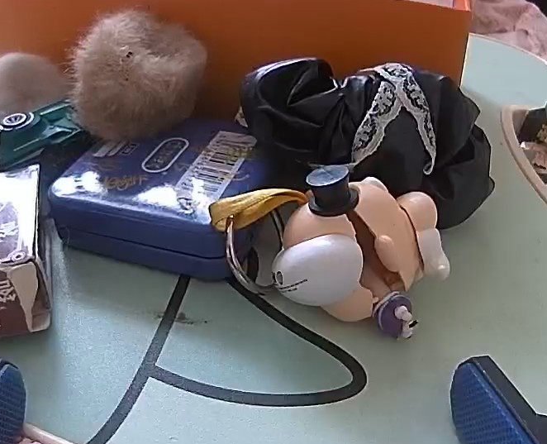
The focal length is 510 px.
Q1. Estimate the distance from the camera to the spot at <118, 274>. Tell me briefly.
A1. Approximately 0.147 m.

Q2. Estimate the distance from the camera to the spot at <368, 40>. Tell me briefly.
A2. Approximately 0.168 m.

Q3. Estimate the distance from the camera to the spot at <120, 279>. Tell me briefly.
A3. Approximately 0.146 m.

Q4. Estimate the distance from the camera to the spot at <354, 233>. Tell me briefly.
A4. Approximately 0.127 m.

Q5. Estimate the distance from the camera to the spot at <489, 22>. Tell me briefly.
A5. Approximately 0.692 m.

Q6. Estimate the distance from the camera to the spot at <315, 398>. Tell me briefly.
A6. Approximately 0.117 m.

Q7. What's the straight distance from the spot at <489, 22> over to the spot at <368, 40>? Tell me briefly.
A7. The distance is about 0.649 m.

